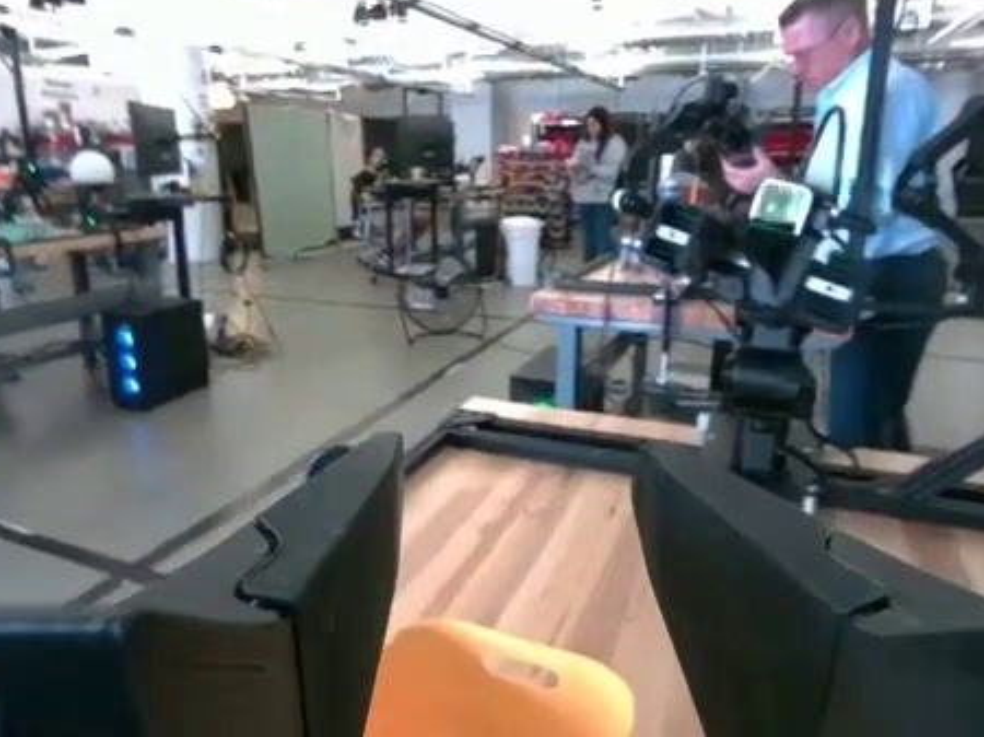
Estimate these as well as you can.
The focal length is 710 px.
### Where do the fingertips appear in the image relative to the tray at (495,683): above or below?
above

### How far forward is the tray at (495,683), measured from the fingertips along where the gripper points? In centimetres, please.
approx. 22.6 cm

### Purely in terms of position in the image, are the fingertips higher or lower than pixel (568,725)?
higher

